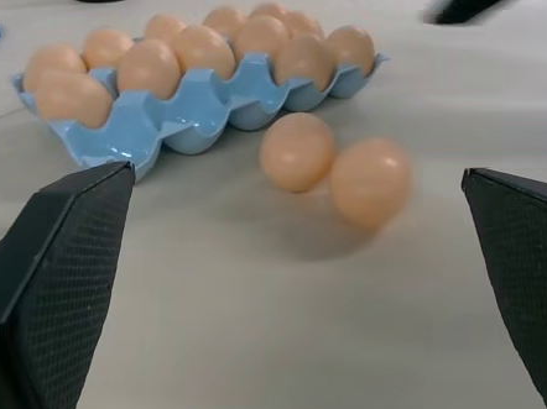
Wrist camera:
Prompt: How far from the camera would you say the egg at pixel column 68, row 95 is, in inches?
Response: It's about 10.6 inches away.

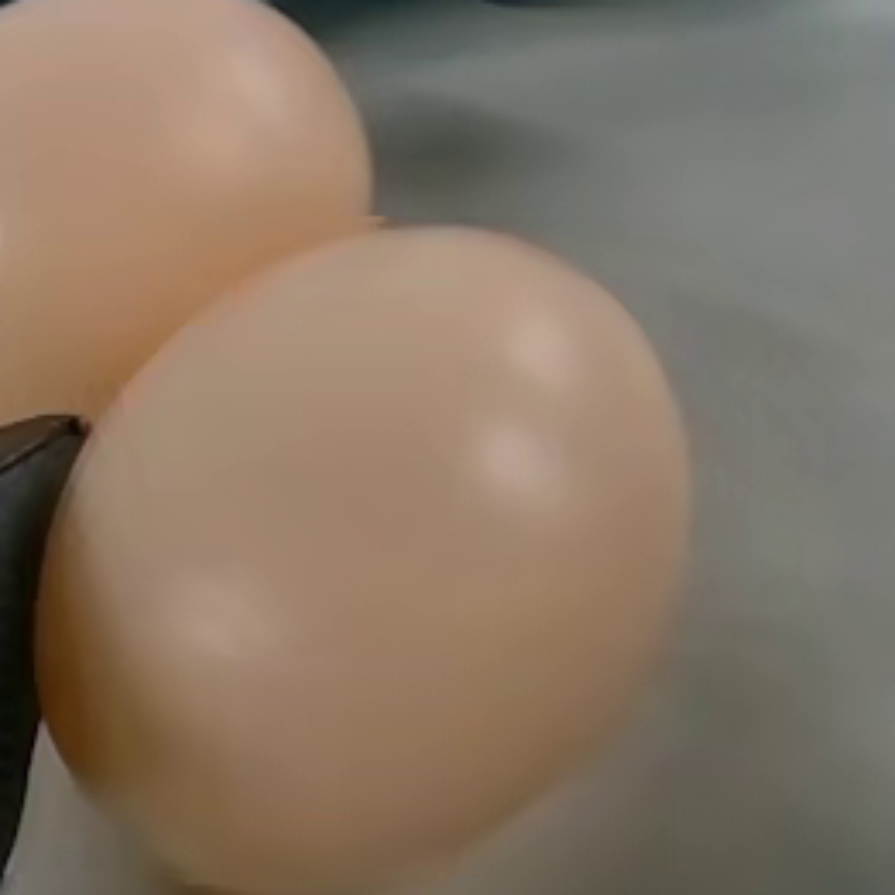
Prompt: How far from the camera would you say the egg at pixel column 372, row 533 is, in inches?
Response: It's about 3.1 inches away.

